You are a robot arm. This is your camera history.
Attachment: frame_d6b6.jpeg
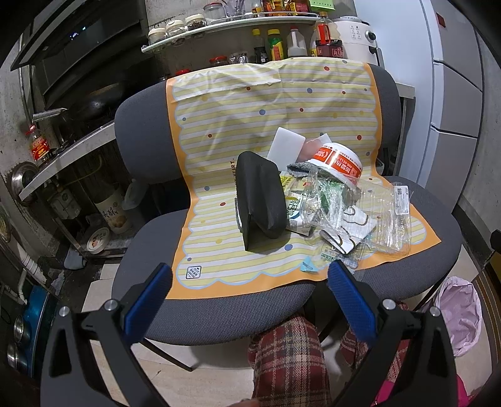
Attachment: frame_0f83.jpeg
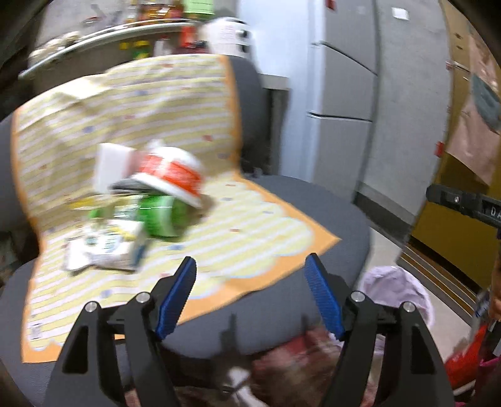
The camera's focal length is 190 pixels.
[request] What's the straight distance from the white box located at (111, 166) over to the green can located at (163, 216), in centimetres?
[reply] 17.2 centimetres
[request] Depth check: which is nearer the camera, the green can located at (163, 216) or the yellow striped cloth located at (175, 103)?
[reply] the green can
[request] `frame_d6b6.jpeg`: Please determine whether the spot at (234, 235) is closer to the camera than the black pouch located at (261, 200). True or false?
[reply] false
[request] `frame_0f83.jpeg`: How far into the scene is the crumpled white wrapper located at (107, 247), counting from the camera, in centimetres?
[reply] 22.1 centimetres
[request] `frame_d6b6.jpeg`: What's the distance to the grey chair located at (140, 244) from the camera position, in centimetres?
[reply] 42.4 centimetres
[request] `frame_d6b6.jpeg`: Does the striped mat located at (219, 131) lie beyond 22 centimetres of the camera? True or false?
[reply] true
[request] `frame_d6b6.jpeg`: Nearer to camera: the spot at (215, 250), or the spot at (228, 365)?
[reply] the spot at (215, 250)
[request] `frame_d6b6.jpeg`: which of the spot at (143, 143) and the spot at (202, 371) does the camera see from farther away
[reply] the spot at (202, 371)
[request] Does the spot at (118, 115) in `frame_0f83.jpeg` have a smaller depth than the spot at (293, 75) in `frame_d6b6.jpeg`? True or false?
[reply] true
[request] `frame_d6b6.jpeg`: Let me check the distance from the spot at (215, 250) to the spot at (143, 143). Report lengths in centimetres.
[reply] 34.2 centimetres
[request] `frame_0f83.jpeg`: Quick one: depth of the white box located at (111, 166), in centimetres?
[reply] 29.3 centimetres
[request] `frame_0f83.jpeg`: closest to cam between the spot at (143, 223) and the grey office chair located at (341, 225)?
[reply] the spot at (143, 223)
